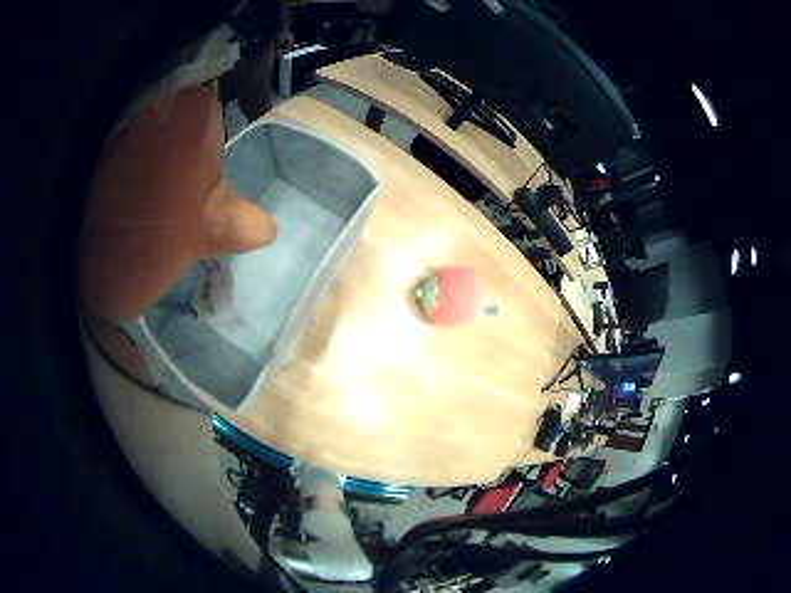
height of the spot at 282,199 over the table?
Its height is 1.6 centimetres.
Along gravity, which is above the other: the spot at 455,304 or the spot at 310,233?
It's the spot at 455,304.
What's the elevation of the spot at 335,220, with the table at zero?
Its height is 1.8 centimetres.
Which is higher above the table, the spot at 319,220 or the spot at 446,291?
The spot at 446,291 is higher.
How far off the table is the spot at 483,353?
It's 0.0 centimetres up.
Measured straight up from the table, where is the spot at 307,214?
Its height is 1.6 centimetres.
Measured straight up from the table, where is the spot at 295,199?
It's 1.7 centimetres up.
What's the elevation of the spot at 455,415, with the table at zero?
Its height is 0.0 centimetres.
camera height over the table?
It's 36.0 centimetres up.
